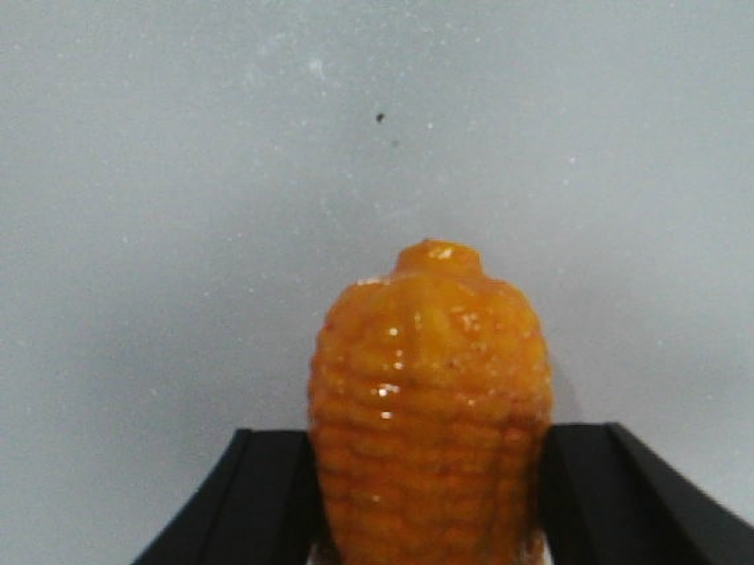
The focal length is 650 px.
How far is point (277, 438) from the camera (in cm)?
10.4
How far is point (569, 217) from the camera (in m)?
0.15
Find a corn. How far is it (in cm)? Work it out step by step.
Location: (429, 388)
Endpoints: (310, 436), (542, 436)
Apparent size = 542 - 310 = 232 px
Physical size ≈ 3.9 cm
Depth = focal length · physical size / apparent size = 650 · 3.9 / 232 = 10.9 cm
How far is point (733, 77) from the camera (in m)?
0.15
